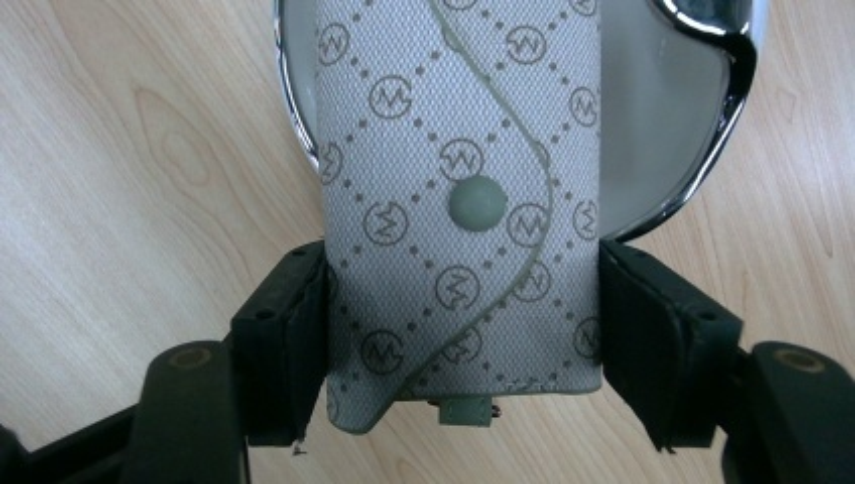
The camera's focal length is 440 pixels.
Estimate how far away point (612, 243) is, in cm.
9.4
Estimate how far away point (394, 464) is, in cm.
23.4
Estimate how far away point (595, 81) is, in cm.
8.7
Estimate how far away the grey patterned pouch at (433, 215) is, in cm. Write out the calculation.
Physical size ≈ 5.4 cm
Edges: (326, 216), (596, 215)
Size in pixels = √((596 - 326)² + (216 - 215)²) = 270 px
Distance from the camera = focal length × physical size / size in pixels = 440 × 5.4 / 270 = 8.8 cm
